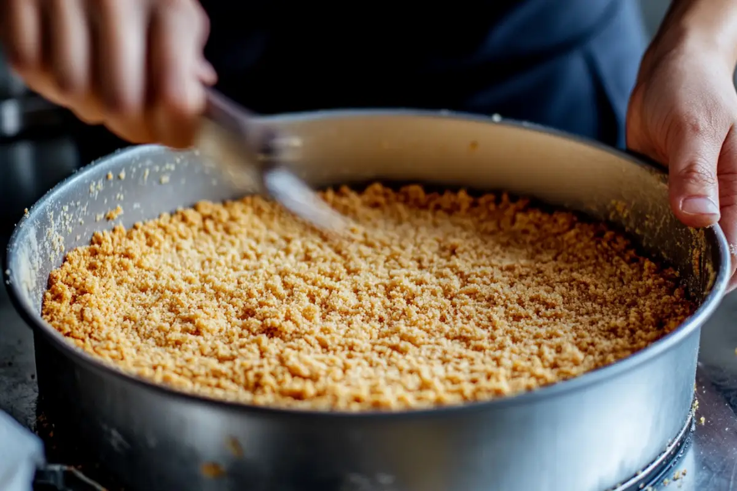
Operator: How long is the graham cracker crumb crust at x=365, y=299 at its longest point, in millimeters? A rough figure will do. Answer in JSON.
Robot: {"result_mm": 230}
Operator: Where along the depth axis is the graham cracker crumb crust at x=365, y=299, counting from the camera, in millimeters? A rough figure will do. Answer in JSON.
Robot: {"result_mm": 440}
